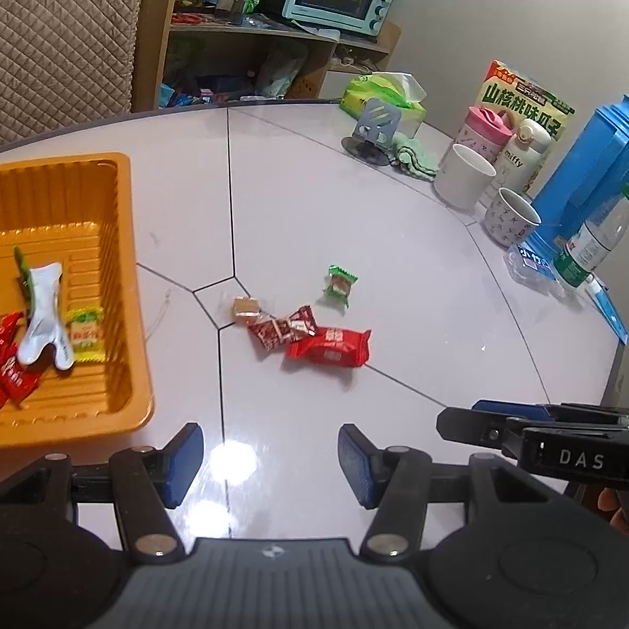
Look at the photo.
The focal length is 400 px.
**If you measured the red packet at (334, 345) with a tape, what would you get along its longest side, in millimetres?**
63

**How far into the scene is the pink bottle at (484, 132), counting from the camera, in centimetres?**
54.6

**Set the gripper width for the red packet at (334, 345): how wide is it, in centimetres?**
2.9

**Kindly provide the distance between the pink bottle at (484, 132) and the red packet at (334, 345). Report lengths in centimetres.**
53.3

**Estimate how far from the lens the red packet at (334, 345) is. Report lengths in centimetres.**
31.0

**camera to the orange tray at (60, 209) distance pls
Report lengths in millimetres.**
333

